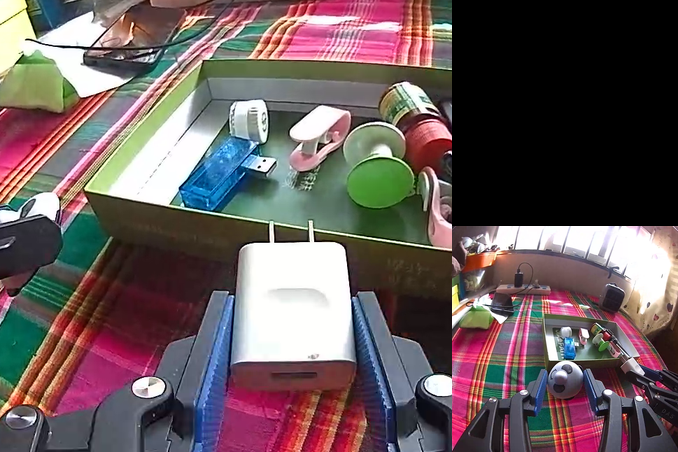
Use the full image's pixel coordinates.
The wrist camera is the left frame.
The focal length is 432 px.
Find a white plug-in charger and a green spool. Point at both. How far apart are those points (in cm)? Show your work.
White plug-in charger: at (293, 312), depth ≈ 10.8 cm
Green spool: at (379, 165), depth ≈ 19.8 cm
Difference across the image ≈ 6.1 cm
Depth difference = 19.8 − 10.8 = 9.0 cm
Distance = √(difference across the image² + depth difference²) = √(6.1² + 9.0²) = 10.9 cm
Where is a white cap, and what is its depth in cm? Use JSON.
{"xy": [248, 119], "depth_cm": 25.1}
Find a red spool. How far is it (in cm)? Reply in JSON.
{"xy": [424, 137], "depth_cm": 21.1}
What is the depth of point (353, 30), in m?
0.38
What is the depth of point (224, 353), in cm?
9.7
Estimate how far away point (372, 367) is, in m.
0.09
